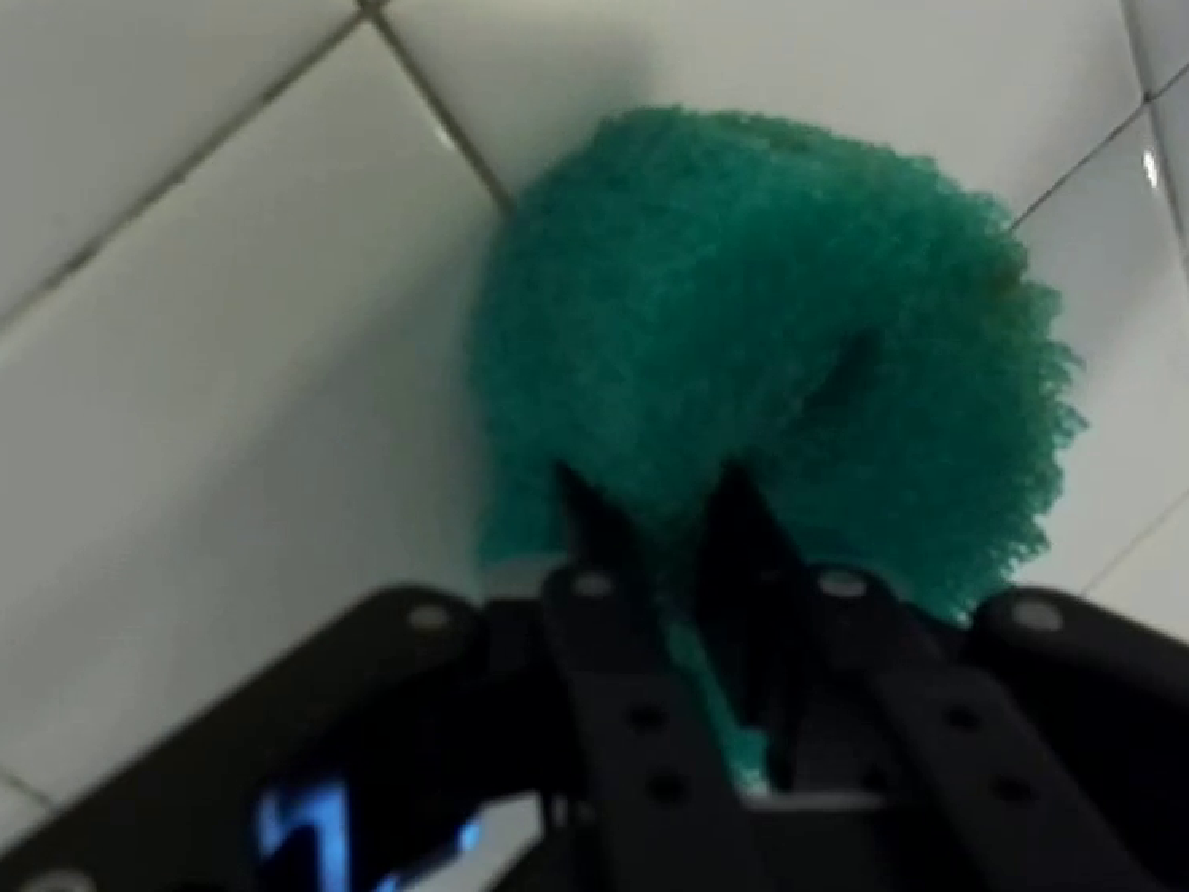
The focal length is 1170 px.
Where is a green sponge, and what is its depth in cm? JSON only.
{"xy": [763, 306], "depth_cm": 14.7}
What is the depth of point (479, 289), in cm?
17.3
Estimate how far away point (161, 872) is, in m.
0.086
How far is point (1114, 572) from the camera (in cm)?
28.2
